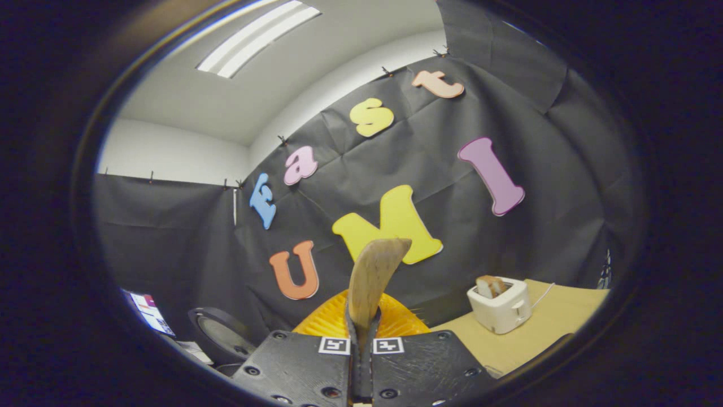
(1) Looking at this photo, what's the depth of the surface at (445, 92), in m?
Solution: Maybe 0.583 m.
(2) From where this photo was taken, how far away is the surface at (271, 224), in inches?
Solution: About 38.5 in.
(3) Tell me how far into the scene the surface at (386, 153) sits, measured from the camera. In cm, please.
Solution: Roughly 70.8 cm from the viewpoint.
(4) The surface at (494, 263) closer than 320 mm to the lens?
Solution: No
